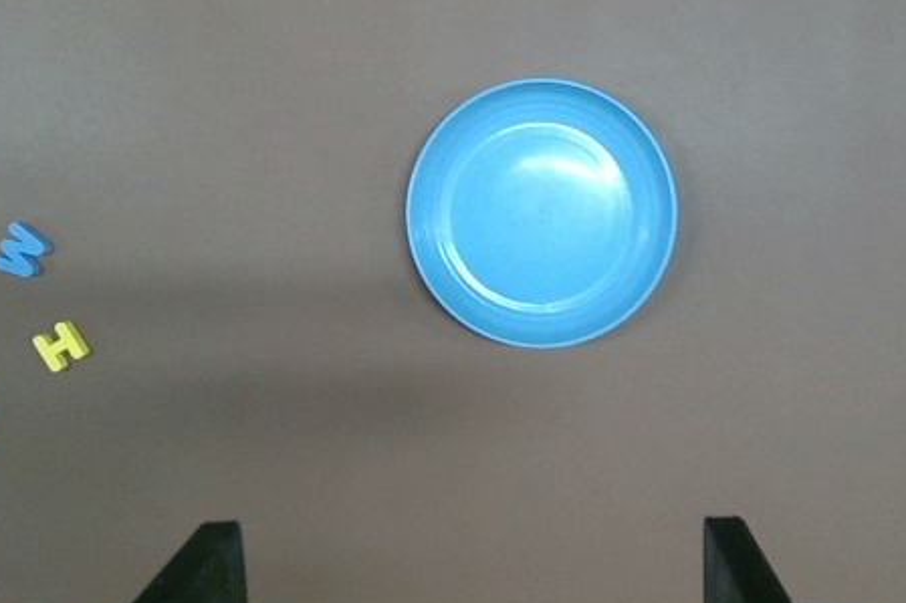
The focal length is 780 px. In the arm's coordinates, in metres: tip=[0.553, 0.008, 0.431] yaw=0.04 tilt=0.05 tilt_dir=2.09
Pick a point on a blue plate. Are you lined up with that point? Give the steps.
Blue plate: at (543, 216)
Spot straight below the gripper: (520, 281)
Gap right in the image ~ 0.019 m
Gap up in the image ~ 0.049 m
Image right, in the arm's axes = (cos(yaw), sin(yaw)) = (cos(0.04), sin(0.04)) = (0.999, 0.040)
Image up, in the arm's axes = (-sin(yaw), cos(yaw)) = (-0.040, 0.999)
Move = gap right * image right + gap up * image up = 0.019 * (0.999, 0.040) + 0.049 * (-0.040, 0.999) = (0.017, 0.050) m
Goal = tip + move = (0.553, 0.008) + (0.017, 0.050) = (0.570, 0.058) m
Length of the move = sqrt(0.017**2 + 0.050**2) = 0.053 m
Lined up (within 0.02 m)? 0.053 >= 0.02, so no
